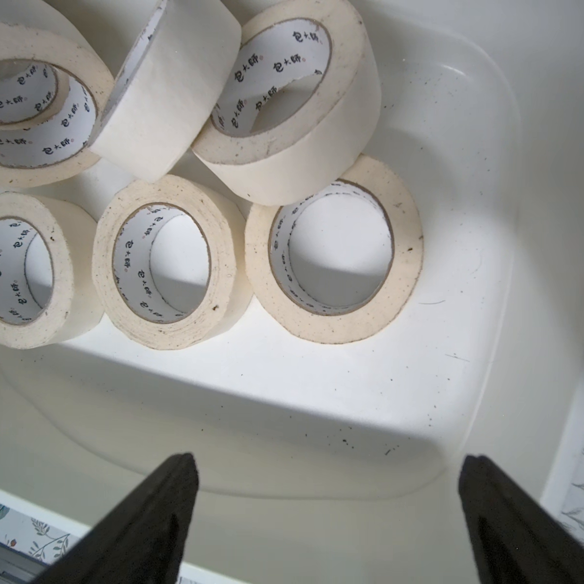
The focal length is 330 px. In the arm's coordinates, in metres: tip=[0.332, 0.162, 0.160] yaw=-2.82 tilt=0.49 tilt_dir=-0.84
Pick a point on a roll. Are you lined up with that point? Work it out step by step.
Roll: at (16, 224)
Spot straight below the gripper: (376, 359)
Gap right in the picture ≈ -0.302 m
Gap up in the picture ≈ 0.095 m
Picture right, in the arm's axes = (cos(yaw), sin(yaw)) = (cos(-2.82), sin(-2.82)) = (-0.949, -0.316)
Picture up, in the arm's axes = (-sin(yaw), cos(yaw)) = (0.316, -0.949)
Move = gap right * picture right + gap up * picture up = -0.302 * (-0.949, -0.316) + 0.095 * (0.316, -0.949) = (0.317, 0.005) m
Target = tip + move = (0.332, 0.162) + (0.317, 0.005) = (0.649, 0.167) m
Length of the move = sqrt(0.317^2 + 0.005^2) = 0.317 m
Lined up (within 0.02 m)? 0.317 >= 0.02, so no
